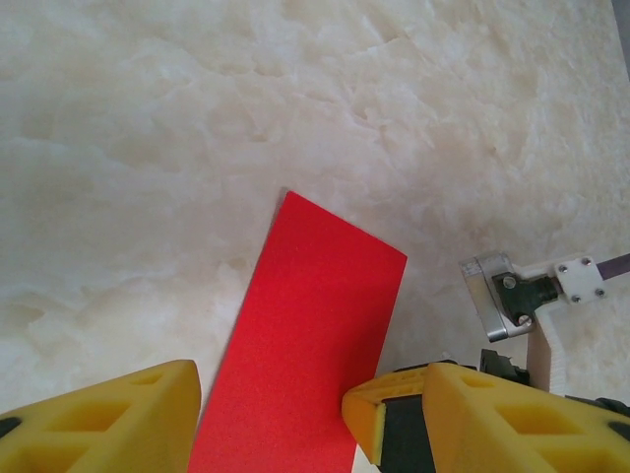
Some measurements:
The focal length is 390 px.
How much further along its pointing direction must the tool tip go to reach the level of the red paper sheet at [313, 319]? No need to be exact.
0.12 meters
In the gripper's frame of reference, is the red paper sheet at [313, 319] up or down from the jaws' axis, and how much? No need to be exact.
0.07 meters down
